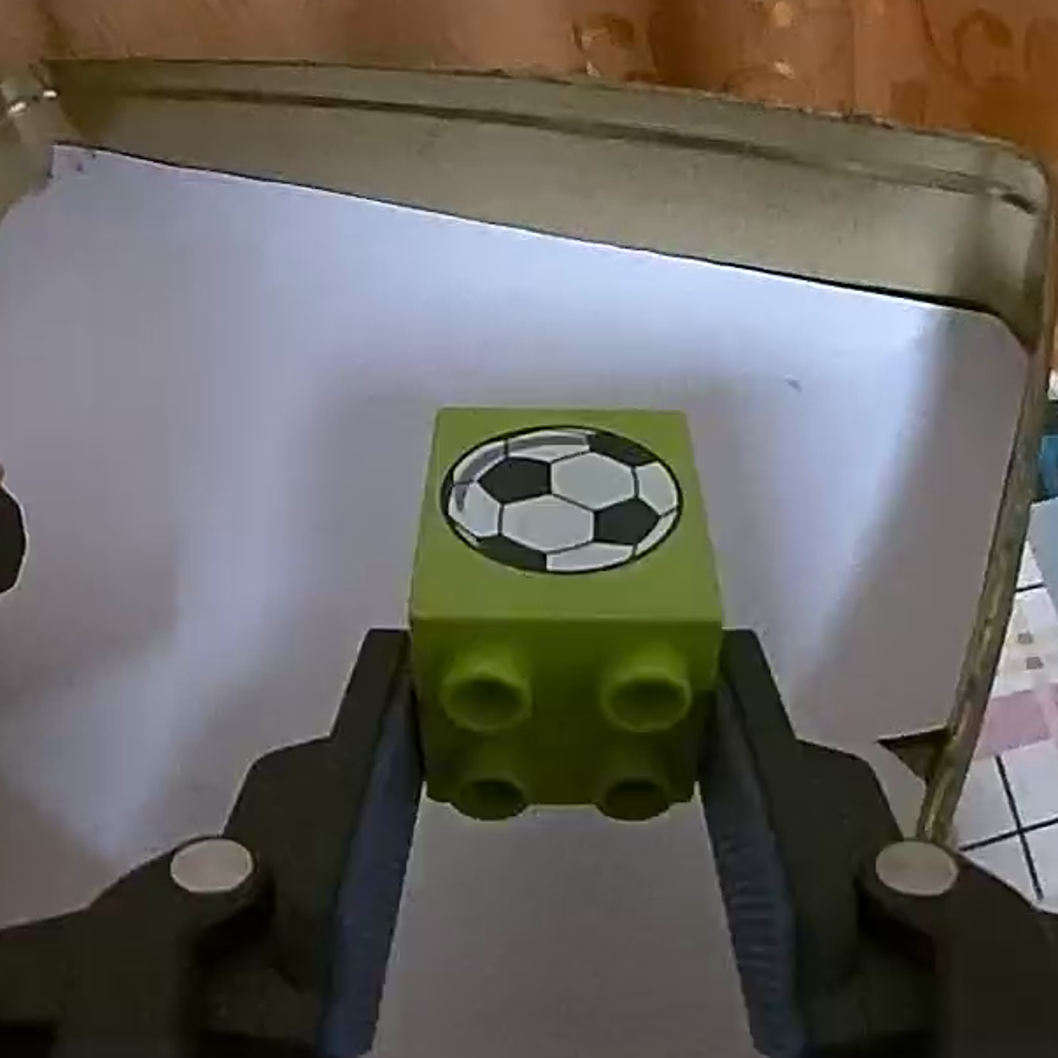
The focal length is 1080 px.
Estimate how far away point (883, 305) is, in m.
0.217
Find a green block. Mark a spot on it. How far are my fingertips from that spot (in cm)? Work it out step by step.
Where the fingertips would meet: at (560, 680), depth: about 12.9 cm
Green block: at (563, 606), depth: about 10.2 cm
Forward = object depth - fingertip depth = 10.2 - 12.9 = -2.7 cm
Right of the fingertips: about 0.0 cm
Down from the fingertips: about -1.5 cm
Distance = sqrt(forward^2 + right^2 + down^2) = sqrt((-2.7)^2 + 0.0^2 + (-1.5)^2) = 3.1 cm
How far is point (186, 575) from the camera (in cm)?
20.0
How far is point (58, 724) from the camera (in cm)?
17.8
